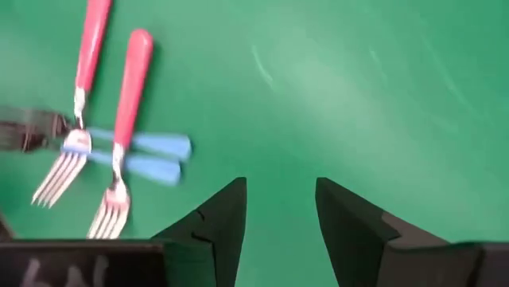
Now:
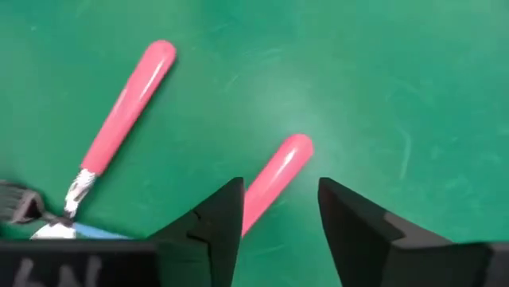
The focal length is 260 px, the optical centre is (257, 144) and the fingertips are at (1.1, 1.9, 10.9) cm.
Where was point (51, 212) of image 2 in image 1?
[70, 124]
